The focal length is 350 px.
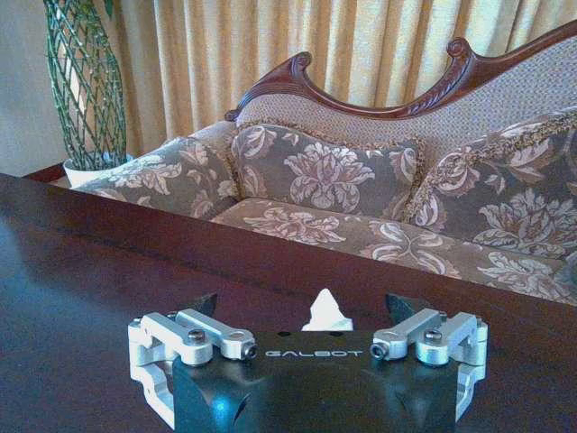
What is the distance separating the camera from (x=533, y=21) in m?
1.499

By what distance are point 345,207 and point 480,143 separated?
0.465m

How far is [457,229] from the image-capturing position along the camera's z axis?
1.101 metres

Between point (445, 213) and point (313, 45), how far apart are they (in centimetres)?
118.7

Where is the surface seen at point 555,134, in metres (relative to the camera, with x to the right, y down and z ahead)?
(0.761, -0.237, 0.981)

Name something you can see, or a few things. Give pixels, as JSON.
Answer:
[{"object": "white scrap", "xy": [325, 312]}]

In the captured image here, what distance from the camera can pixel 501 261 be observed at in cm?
101.3

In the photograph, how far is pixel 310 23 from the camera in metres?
1.777

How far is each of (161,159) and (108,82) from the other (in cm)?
87.0

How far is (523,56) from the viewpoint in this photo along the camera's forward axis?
115.6 centimetres

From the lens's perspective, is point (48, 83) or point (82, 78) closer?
point (82, 78)

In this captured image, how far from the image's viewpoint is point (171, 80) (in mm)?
2171

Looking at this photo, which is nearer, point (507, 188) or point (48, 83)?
point (507, 188)

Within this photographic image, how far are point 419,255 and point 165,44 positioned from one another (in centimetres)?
190.4

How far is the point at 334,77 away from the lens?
1.863m

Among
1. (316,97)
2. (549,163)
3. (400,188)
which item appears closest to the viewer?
(549,163)

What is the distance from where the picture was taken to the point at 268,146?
126.8 centimetres

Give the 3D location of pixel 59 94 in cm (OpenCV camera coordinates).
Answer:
(-106.0, -58.7, 164.2)
